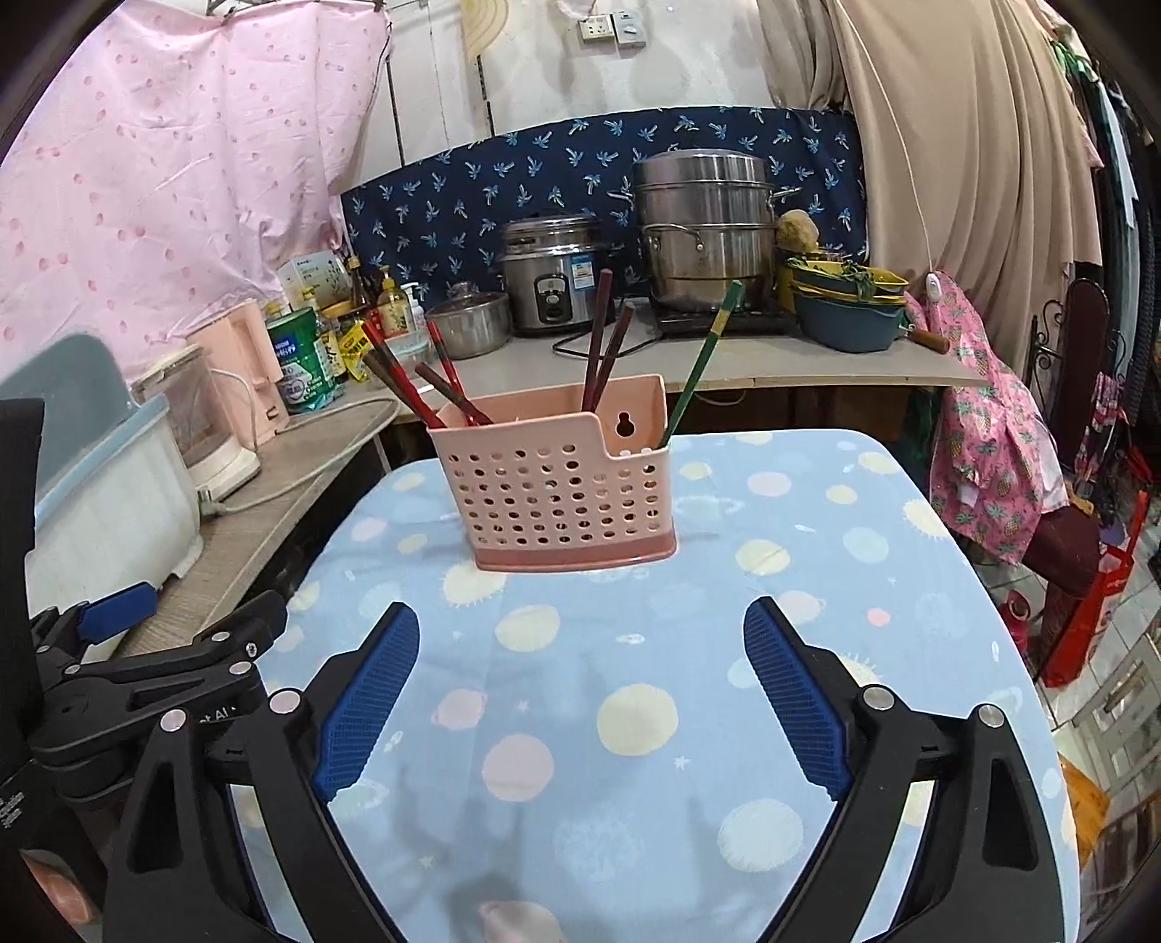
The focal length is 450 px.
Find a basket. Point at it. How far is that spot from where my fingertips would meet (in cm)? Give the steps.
Where the fingertips would meet: at (587, 611), depth ≈ 12.9 cm
Basket: at (554, 489), depth ≈ 34.9 cm
Ahead = object depth - fingertip depth = 34.9 - 12.9 = 22.0 cm
Right of the fingertips ≈ -2.4 cm
Down from the fingertips ≈ -3.5 cm
Total distance = √(ahead² + right² + down²) = √(22.0² + (-2.4)² + (-3.5)²) = 22.4 cm
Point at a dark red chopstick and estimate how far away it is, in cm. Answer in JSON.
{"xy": [599, 315], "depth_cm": 27.5}
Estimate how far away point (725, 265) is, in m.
0.718
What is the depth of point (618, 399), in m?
0.370
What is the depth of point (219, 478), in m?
0.484
